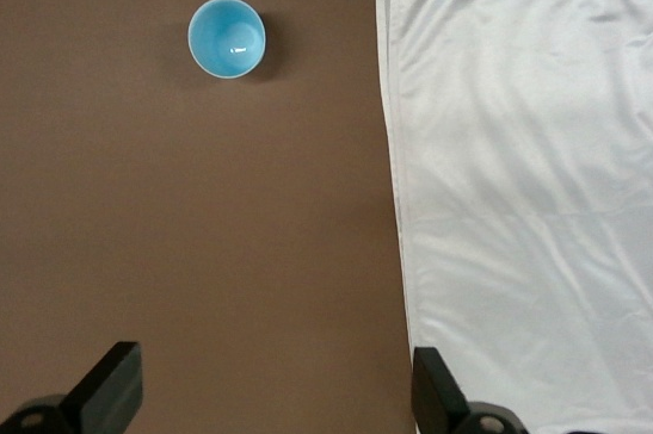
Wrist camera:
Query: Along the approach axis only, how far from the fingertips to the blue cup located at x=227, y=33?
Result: 0.377 metres
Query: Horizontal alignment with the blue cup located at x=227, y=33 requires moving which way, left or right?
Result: left
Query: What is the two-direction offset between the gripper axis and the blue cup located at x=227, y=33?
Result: left 0.080 metres and up 0.210 metres
